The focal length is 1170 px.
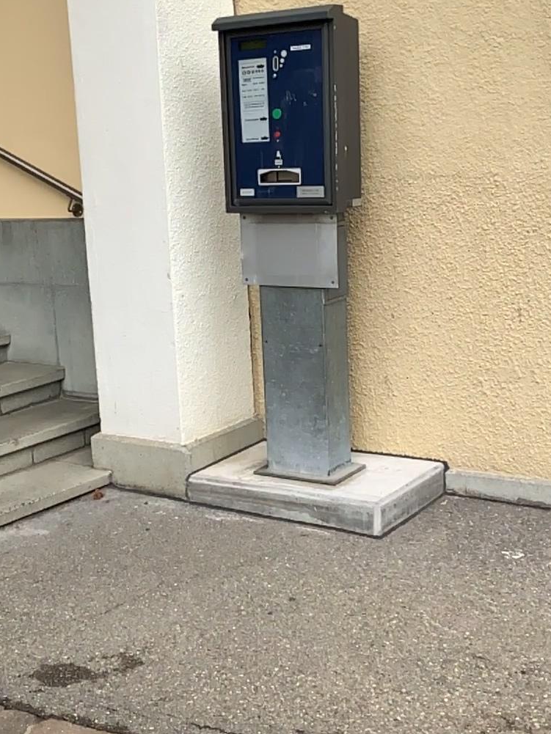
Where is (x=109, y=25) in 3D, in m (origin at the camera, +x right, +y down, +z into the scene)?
(-0.60, -1.24, 4.23)

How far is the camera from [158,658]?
3205mm

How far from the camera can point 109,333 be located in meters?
4.48

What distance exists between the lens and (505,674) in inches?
122

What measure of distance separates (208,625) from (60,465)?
1.43 metres

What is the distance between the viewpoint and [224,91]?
4.22 m

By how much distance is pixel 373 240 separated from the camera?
176 inches

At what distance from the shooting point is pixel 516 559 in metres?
3.83

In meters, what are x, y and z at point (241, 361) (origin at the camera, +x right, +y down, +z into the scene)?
(-0.14, -0.02, 4.80)

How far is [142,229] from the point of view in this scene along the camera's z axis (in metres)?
4.33

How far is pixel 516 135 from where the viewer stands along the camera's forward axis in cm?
410

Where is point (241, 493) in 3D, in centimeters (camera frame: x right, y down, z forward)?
(-13, 48, 441)

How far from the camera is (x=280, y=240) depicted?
414 centimetres
